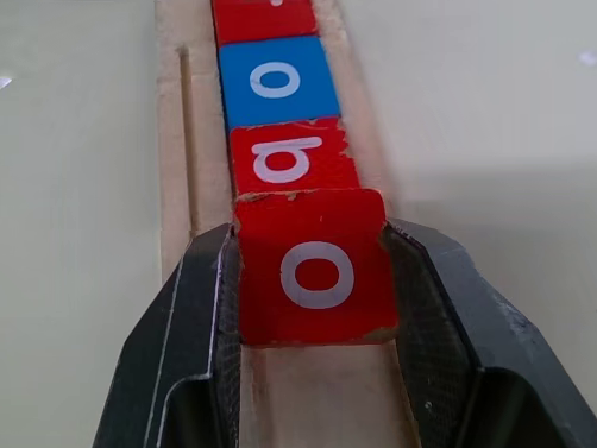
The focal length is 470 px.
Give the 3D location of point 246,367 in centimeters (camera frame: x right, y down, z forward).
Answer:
(-1.2, 3.3, 10.7)

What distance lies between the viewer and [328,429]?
4.07 inches

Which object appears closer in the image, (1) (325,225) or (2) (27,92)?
(1) (325,225)

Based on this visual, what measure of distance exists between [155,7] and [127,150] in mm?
57

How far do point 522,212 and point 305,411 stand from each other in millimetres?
80

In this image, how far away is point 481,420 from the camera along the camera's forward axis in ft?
0.211

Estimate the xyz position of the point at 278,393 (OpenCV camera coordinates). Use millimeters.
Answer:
(-5, 38, 105)

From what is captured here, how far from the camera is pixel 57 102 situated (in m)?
0.138

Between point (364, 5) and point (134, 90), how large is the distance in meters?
0.085

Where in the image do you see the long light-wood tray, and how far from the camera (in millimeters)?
(171, 80), 138 millimeters

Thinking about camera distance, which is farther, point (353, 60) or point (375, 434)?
point (353, 60)

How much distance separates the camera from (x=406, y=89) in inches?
5.89

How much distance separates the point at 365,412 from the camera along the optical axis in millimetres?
105

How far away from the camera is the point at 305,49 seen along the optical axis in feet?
0.458

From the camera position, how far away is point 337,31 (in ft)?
0.495

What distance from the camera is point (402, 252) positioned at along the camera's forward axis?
88 mm

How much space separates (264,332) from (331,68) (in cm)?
8.5
